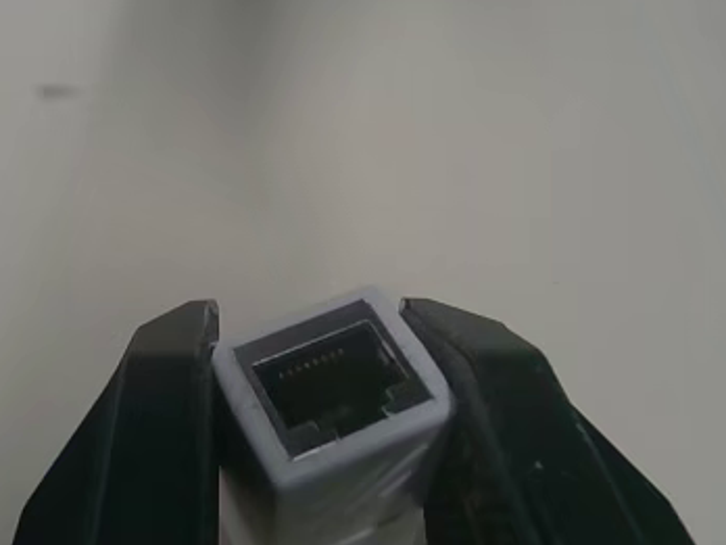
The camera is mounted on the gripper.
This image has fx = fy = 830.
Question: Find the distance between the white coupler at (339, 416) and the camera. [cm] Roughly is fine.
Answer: about 8 centimetres

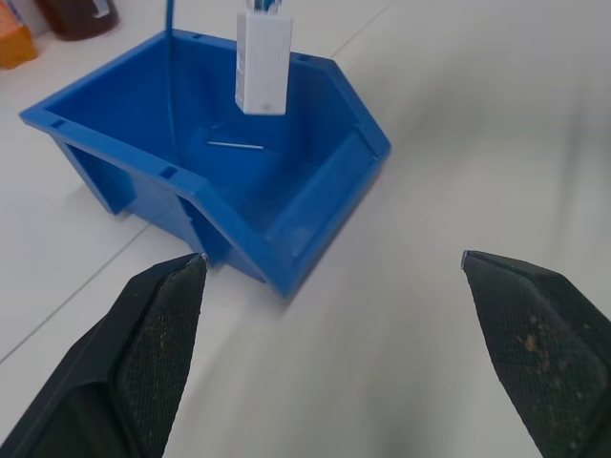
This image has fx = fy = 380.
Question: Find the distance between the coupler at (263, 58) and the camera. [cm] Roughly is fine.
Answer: about 18 centimetres

